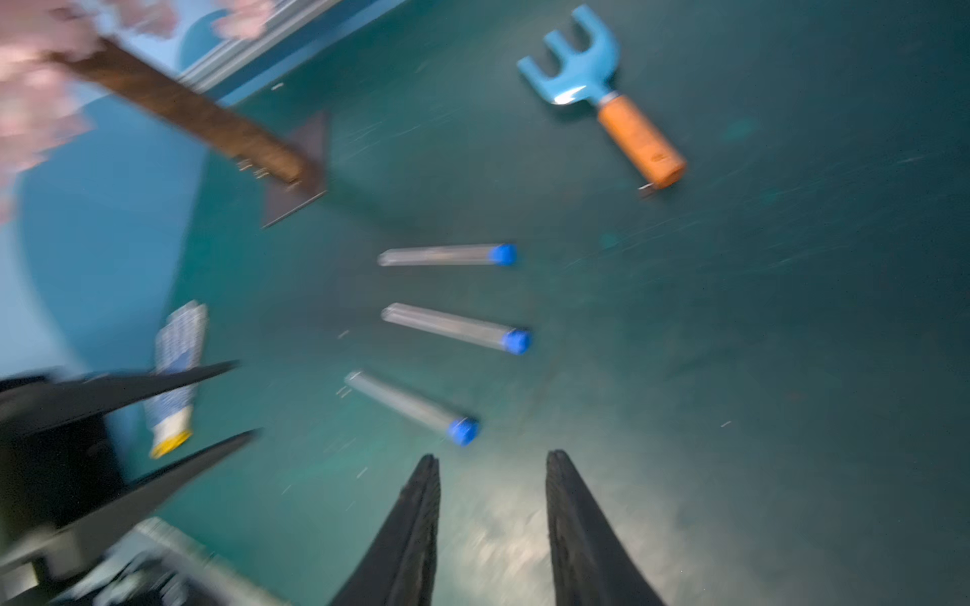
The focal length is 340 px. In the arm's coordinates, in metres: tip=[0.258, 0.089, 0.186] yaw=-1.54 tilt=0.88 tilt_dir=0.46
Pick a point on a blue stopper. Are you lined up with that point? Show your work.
Blue stopper: at (517, 341)
Spot straight below the gripper: (599, 431)
Gap right in the image ~ -0.060 m
Gap up in the image ~ 0.064 m
Image right, in the arm's axes = (cos(yaw), sin(yaw)) = (cos(-1.54), sin(-1.54)) = (0.031, -1.000)
Image up, in the arm's axes = (-sin(yaw), cos(yaw)) = (1.000, 0.031)
Move = gap right * image right + gap up * image up = -0.060 * (0.031, -1.000) + 0.064 * (1.000, 0.031) = (0.062, 0.062) m
New position = tip + move = (0.258, 0.089) + (0.062, 0.062) = (0.320, 0.151) m
Distance to move = sqrt(0.062**2 + 0.062**2) = 0.088 m
Lined up (within 0.02 m)? 0.088 >= 0.02, so no
